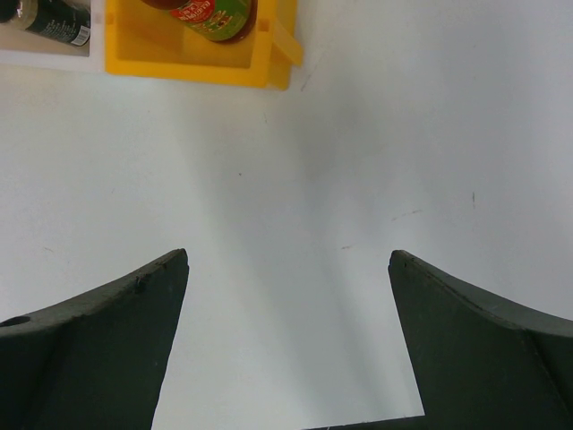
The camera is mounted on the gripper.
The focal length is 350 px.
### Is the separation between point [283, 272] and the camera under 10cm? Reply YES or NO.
NO

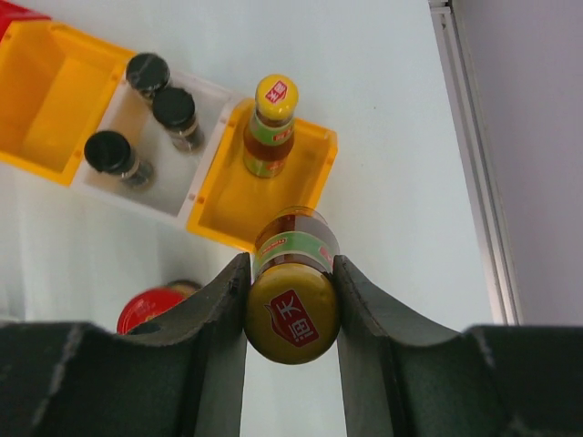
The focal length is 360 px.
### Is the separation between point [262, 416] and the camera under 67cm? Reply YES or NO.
YES

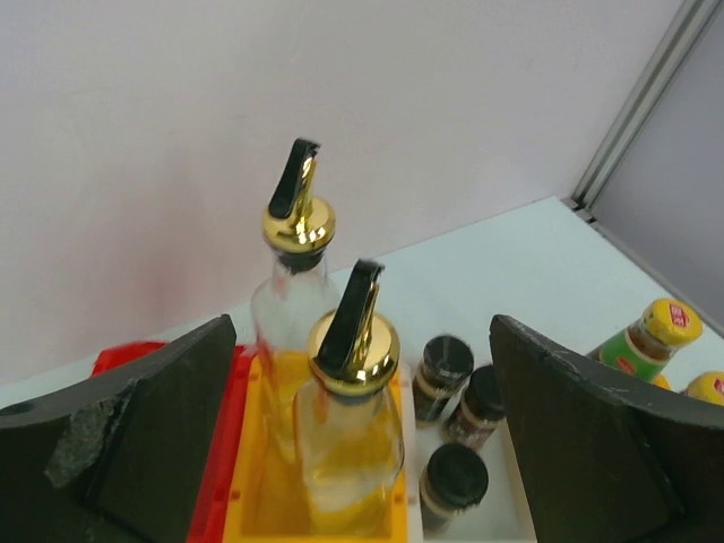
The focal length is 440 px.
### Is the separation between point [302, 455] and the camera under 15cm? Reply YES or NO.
NO

